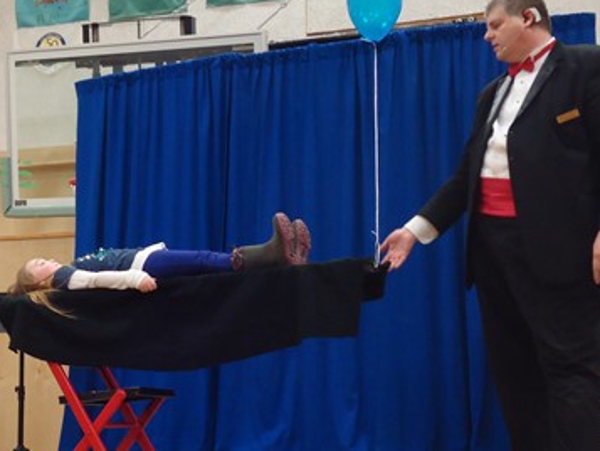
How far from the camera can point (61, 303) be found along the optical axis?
3.91 m

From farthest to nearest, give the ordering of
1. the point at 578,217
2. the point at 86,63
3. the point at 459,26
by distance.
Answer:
1. the point at 86,63
2. the point at 459,26
3. the point at 578,217

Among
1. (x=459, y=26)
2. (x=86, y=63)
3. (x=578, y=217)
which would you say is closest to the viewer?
(x=578, y=217)

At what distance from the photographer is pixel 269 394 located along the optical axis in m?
5.53

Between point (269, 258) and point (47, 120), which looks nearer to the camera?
point (269, 258)

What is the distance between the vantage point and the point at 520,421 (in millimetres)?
3695

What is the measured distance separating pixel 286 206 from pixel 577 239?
95.4 inches

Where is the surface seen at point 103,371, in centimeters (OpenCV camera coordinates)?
(-74, 54, 419)

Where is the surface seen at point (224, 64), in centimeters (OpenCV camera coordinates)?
(-39, -83, 589)

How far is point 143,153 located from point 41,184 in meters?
1.11

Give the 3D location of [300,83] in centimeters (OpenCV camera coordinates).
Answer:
(0, -71, 570)

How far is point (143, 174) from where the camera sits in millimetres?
6042

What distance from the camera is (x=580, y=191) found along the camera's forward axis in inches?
135

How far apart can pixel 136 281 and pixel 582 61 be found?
5.20 ft

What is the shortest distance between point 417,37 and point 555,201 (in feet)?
7.36

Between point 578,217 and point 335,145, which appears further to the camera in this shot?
point 335,145

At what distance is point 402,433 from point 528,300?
1975 millimetres

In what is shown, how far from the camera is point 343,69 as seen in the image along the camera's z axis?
222 inches

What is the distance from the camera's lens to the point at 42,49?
667cm

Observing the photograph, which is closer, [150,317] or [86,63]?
[150,317]

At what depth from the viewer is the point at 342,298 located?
3.52 m

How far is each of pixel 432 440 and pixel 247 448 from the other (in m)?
0.92

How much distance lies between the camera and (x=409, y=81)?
5472mm
